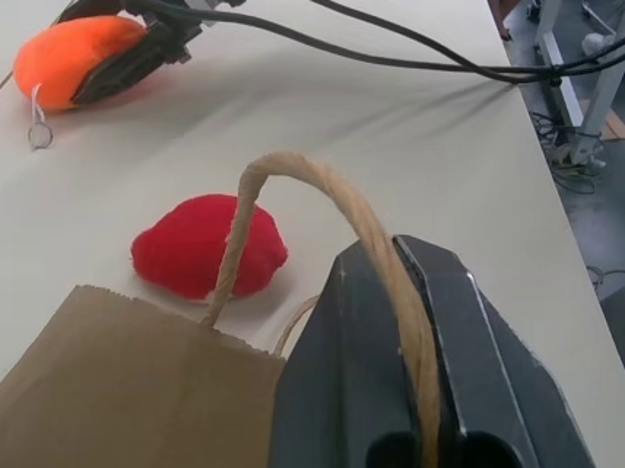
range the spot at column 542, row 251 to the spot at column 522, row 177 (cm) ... 6.2
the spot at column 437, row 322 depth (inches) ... 2.6
